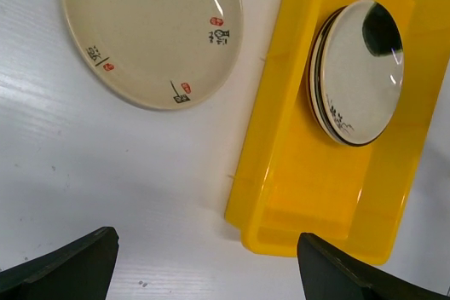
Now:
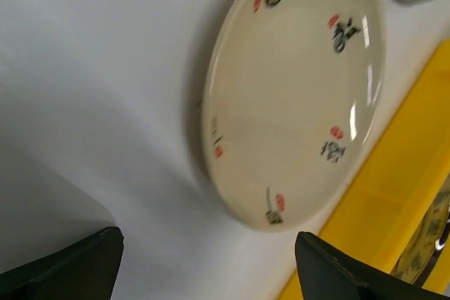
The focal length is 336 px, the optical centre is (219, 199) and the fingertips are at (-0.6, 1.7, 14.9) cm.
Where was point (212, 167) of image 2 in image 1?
[105, 80]
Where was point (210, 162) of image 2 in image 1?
[102, 78]
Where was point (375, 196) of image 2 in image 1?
[276, 56]
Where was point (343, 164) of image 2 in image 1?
[232, 42]
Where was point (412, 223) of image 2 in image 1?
[296, 64]
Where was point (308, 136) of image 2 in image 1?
[191, 33]
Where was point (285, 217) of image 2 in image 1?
[193, 96]
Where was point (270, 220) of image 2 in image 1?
[178, 100]
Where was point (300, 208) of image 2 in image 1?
[205, 86]
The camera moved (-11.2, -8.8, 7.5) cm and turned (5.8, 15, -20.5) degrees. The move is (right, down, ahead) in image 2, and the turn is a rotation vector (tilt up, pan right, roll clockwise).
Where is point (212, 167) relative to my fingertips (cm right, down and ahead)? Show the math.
Match in image 1: (105, 80)
Lens distortion: small
With the camera's turn undone = (105, 80) rotated by (-5.8, -15, 20.5) degrees = (53, 55)
Parallax in x = 53 - 212 = -159 px
Pixels from centre = 53 - 219 = -166 px
Depth = (focal length * move right - pixels from centre * move ahead) / parallax = (336 * (-11.2) - (-166) * 7.5) / (-159) = (-3763.2 - (-1245)) / (-159) = -2518.2 / (-159) = 15.8 cm
Right of the camera = (x - centre x) * depth / focal length = (212 - 219) * 15.8 / 336 = -0.3 cm
Down from the camera = (y - centre y) * depth / focal length = (167 - 199) * 15.8 / 336 = -1.5 cm
From the fingertips = (right, down, depth) - fingertips = (-0.3, -1.5, 15.8) - (-0.6, 1.7, 14.9) = (0.3, -3.2, 0.9) cm
Would the fingertips close on that exact spot? no
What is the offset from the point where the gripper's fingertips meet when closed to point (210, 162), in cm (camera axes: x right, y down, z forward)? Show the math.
Match in image 1: (102, 78)
Lens distortion: small
With the camera's turn undone = (102, 78) rotated by (-5.8, -15, 20.5) degrees = (51, 52)
Parallax in x = 51 - 210 = -159 px
Pixels from centre = 51 - 219 = -168 px
Depth = (focal length * move right - pixels from centre * move ahead) / parallax = (336 * (-11.2) - (-168) * 7.5) / (-159) = (-3763.2 - (-1260)) / (-159) = -2503.2 / (-159) = 15.7 cm
Right of the camera = (x - centre x) * depth / focal length = (210 - 219) * 15.7 / 336 = -0.4 cm
Down from the camera = (y - centre y) * depth / focal length = (162 - 199) * 15.7 / 336 = -1.7 cm
From the fingertips = (right, down, depth) - fingertips = (-0.4, -1.7, 15.7) - (-0.6, 1.7, 14.9) = (0.2, -3.4, 0.8) cm
Would the fingertips close on that exact spot? no
